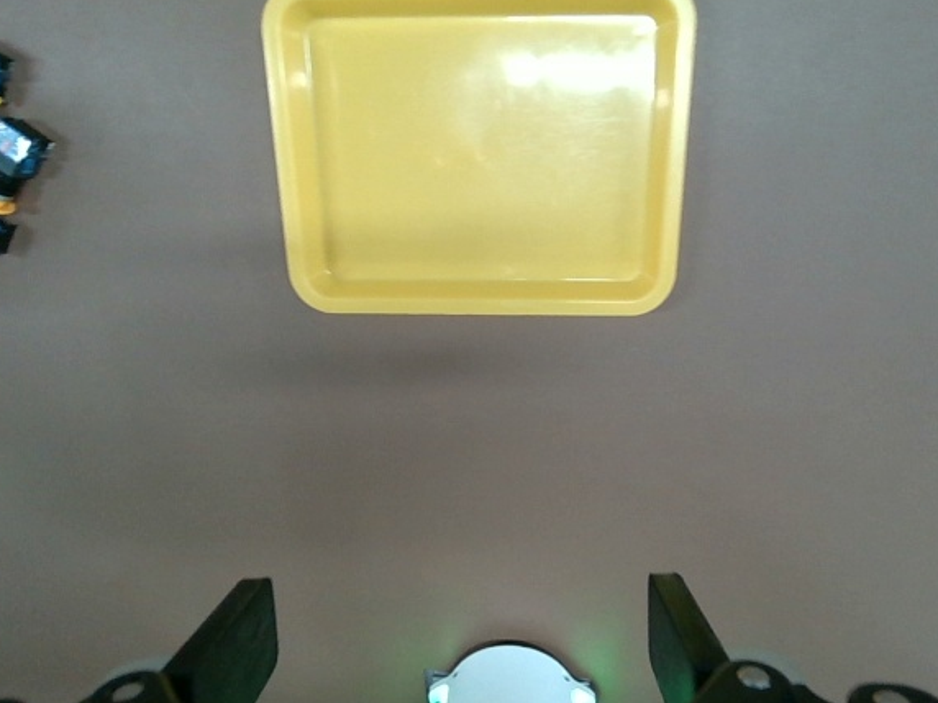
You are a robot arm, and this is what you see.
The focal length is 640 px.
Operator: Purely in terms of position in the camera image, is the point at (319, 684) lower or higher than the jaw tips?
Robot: lower
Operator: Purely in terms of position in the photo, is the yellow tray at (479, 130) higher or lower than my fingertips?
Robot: higher
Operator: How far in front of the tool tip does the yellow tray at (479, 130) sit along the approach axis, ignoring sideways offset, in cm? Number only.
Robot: 39.3
